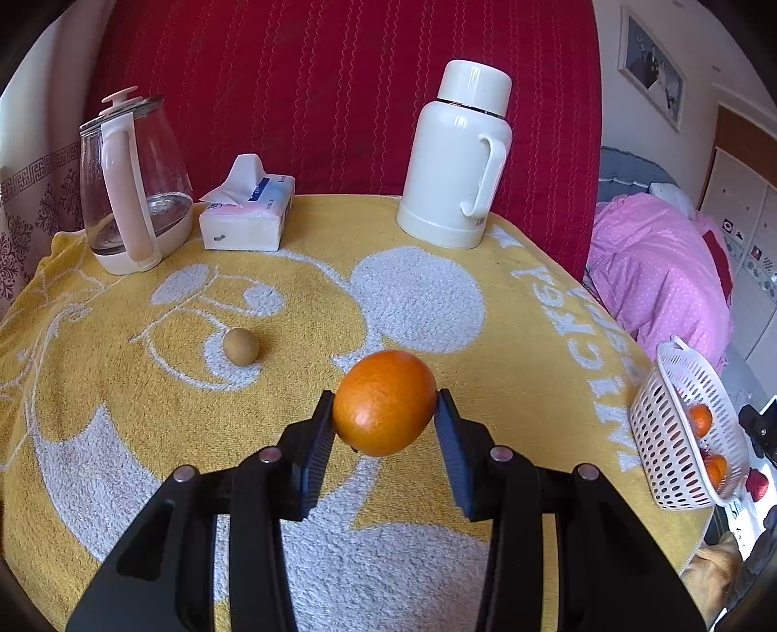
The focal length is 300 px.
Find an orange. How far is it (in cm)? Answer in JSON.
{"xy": [384, 404], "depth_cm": 10.1}
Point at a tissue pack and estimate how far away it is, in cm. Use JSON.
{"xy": [246, 211], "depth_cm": 27.3}
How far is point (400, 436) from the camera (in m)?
0.103
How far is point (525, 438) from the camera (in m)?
0.187
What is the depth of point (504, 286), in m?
0.319
